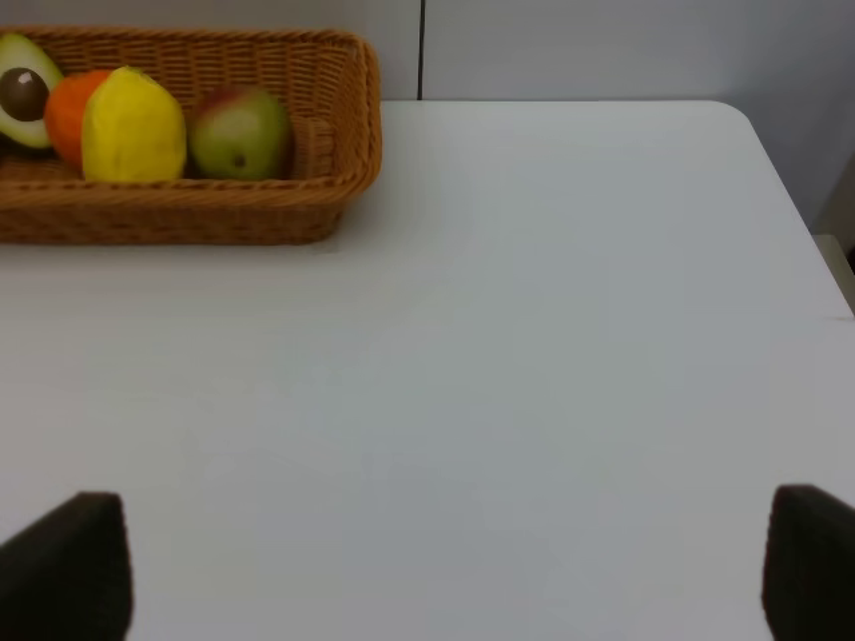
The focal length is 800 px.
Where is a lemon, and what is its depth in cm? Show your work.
Pixel: (135, 132)
Opposite edges: (134, 70), (134, 180)
Apparent span = 180 - 70 = 110 px
Real span ≈ 7.4 cm
Depth = focal length * real span / apparent span = 800 * 7.4 / 110 = 53.8 cm
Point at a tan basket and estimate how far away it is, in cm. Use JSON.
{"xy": [322, 72], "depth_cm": 63.5}
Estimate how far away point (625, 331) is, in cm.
51.0
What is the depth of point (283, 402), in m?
0.462
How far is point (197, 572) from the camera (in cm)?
39.1
